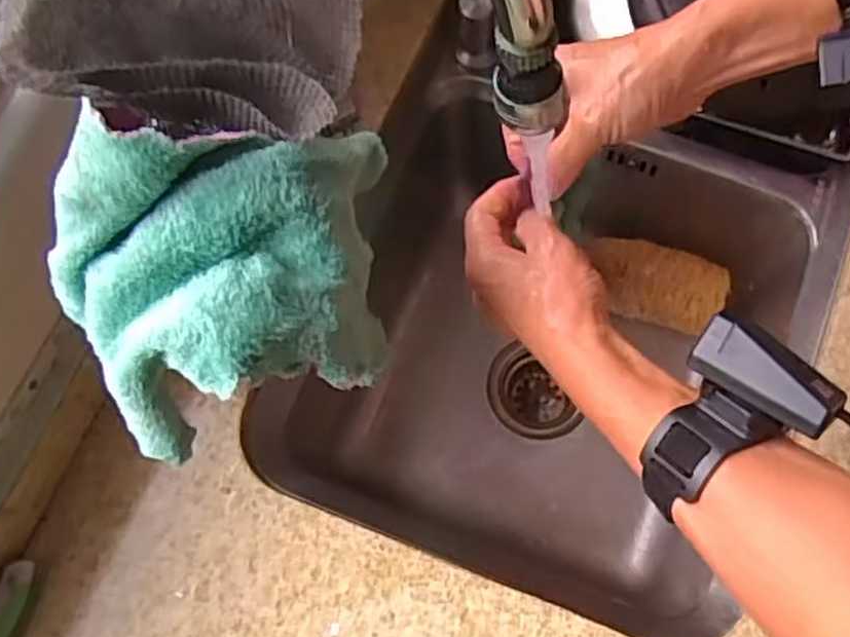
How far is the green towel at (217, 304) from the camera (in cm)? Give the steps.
Opposite edges: (154, 128), (154, 461)
Actual size ≈ 14.9 cm
Size in the image = 461 - 128 = 333 px
Focal length ≈ 780 px
Depth = focal length * actual size / size in the image = 780 * 14.9 / 333 = 34.9 cm
